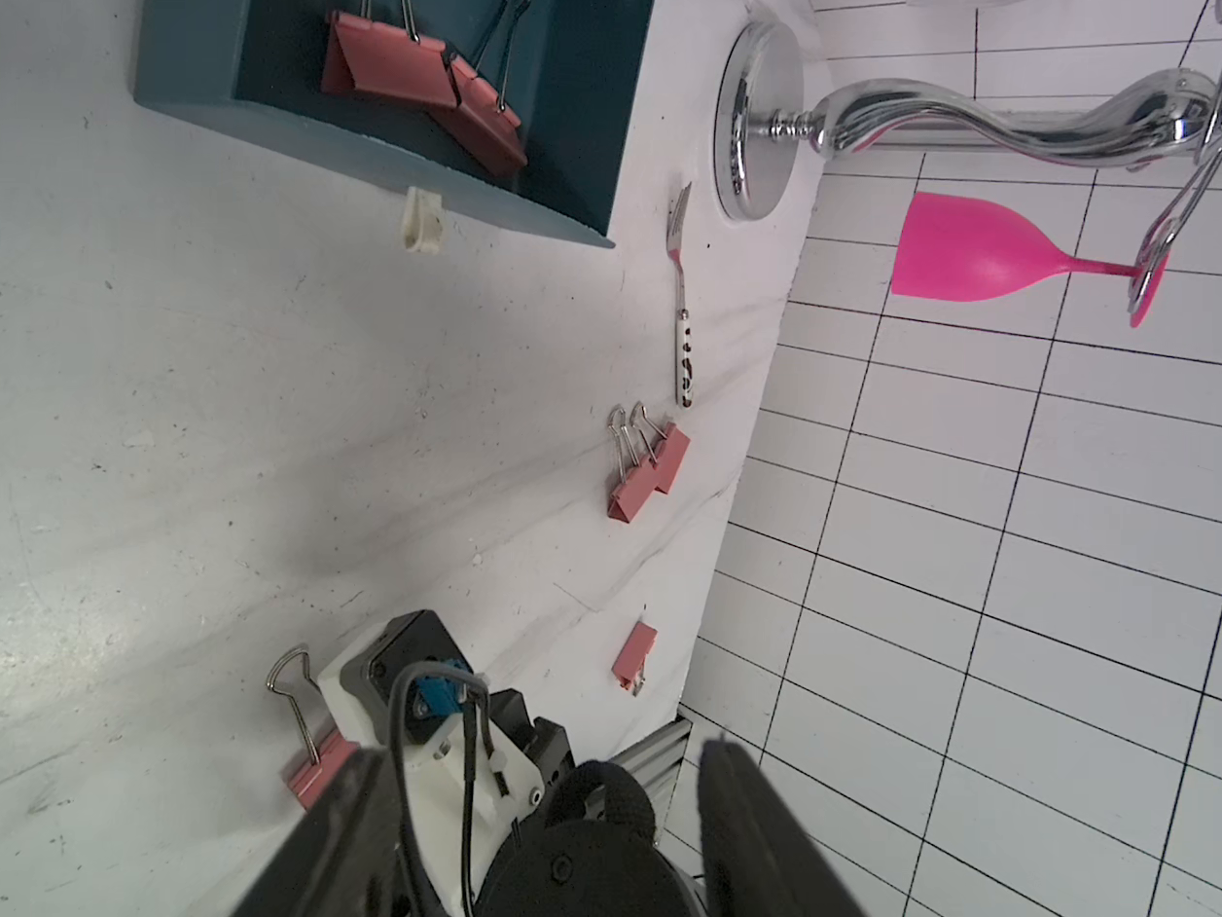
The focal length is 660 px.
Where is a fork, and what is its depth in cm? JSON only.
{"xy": [675, 216], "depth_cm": 49.4}
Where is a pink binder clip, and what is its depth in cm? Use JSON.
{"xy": [383, 62], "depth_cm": 24.4}
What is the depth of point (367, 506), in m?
0.309
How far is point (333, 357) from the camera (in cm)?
27.5
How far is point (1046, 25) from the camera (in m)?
0.597
